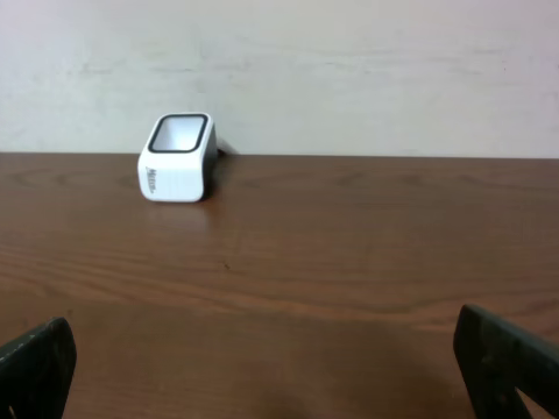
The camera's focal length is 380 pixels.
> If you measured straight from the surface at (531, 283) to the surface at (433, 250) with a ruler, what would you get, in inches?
3.3 inches.
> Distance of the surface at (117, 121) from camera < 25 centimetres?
No.
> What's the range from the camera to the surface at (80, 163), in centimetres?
62.4 centimetres.
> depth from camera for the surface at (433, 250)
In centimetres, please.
39.4 centimetres.
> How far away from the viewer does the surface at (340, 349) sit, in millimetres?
294 millimetres.
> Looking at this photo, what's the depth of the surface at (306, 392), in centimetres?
26.4 centimetres.
